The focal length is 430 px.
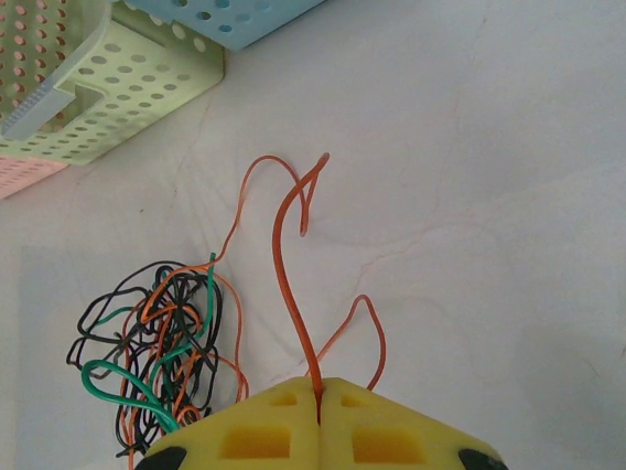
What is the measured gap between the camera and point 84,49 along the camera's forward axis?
227 millimetres

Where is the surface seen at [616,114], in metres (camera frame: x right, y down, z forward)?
(0.104, -0.042, 0.148)

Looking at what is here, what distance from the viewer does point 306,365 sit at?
0.708 feet

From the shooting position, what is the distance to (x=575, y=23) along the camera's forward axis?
159 millimetres

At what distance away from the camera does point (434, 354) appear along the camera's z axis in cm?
17.7

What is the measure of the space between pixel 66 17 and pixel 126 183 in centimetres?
19.6

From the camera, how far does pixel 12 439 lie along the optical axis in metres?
0.43

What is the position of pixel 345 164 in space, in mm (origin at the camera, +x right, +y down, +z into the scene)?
(16, -35, 216)

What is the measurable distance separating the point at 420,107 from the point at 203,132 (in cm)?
15.6

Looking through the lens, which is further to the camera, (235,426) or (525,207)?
(525,207)

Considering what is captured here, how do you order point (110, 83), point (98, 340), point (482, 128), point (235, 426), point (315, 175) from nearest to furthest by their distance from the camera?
point (235, 426) < point (482, 128) < point (315, 175) < point (110, 83) < point (98, 340)

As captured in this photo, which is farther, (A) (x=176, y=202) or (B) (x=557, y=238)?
(A) (x=176, y=202)

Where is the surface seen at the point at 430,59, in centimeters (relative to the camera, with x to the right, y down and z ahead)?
(5.3, -7.9, 19.5)

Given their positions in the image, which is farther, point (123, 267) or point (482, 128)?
point (123, 267)

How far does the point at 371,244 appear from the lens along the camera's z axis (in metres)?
0.20

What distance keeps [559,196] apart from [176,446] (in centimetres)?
15.0

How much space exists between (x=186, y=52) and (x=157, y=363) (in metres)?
0.18

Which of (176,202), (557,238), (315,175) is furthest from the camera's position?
(176,202)

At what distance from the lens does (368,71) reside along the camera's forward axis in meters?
0.21

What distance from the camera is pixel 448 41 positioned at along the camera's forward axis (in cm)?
19.0

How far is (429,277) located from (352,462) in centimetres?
13.1

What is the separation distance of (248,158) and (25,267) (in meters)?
0.34

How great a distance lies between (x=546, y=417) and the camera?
14.9 centimetres
